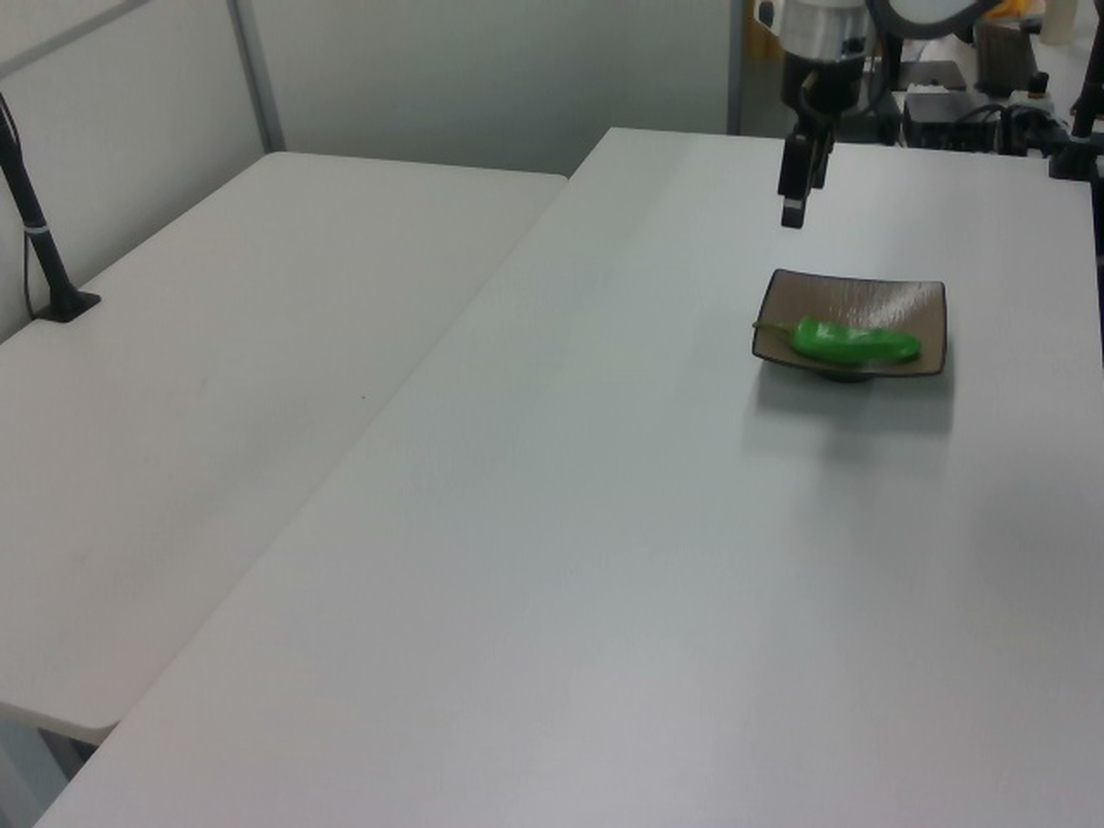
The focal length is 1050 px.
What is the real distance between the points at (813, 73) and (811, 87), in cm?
1.5
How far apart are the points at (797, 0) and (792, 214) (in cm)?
20.2
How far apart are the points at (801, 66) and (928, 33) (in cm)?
16.0
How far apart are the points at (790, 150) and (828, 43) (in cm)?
10.0
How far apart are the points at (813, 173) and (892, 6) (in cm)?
21.6
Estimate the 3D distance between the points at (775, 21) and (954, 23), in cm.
20.8
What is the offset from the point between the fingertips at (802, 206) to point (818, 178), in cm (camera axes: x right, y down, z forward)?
2.2, -3.4, 2.2
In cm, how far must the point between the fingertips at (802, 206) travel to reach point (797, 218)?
5.8
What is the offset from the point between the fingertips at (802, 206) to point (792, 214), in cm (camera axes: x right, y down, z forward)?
-2.3, 1.9, -5.1
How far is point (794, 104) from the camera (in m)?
1.01
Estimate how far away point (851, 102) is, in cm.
100.5
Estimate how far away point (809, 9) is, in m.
0.94
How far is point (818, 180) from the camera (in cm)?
112.9
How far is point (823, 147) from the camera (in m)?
1.03
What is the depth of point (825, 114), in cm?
100.2
